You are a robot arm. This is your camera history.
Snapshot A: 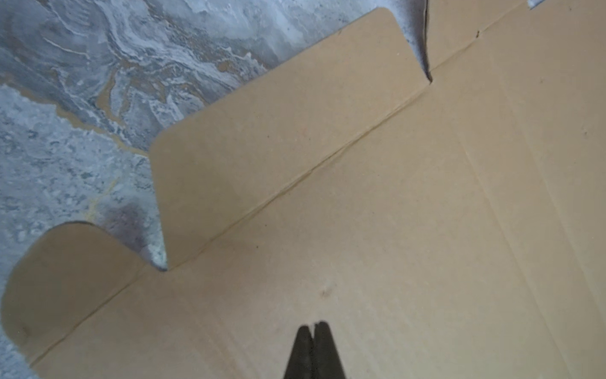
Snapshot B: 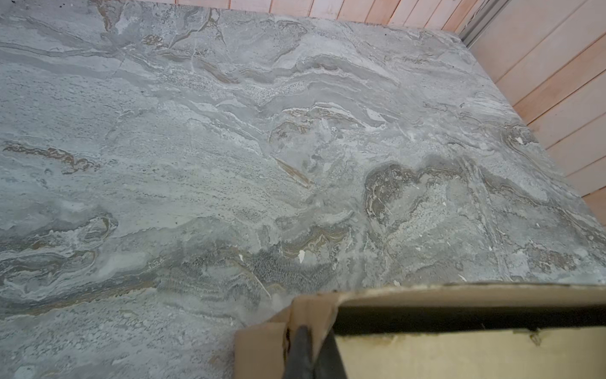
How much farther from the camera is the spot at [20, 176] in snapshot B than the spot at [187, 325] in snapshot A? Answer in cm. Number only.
12.4

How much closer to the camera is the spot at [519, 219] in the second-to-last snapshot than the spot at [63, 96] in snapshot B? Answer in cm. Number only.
11.2

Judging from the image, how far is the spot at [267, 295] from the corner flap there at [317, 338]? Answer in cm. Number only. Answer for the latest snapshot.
20.1

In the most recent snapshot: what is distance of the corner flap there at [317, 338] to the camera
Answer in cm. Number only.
8.6

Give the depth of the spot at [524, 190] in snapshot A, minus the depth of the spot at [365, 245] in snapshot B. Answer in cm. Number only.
-15.3

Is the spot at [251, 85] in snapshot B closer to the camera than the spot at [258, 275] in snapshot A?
No.

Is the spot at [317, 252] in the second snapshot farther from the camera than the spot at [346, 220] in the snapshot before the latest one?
Yes.

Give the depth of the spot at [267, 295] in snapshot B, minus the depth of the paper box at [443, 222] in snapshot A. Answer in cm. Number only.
11.2

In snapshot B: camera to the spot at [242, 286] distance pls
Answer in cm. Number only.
27.2

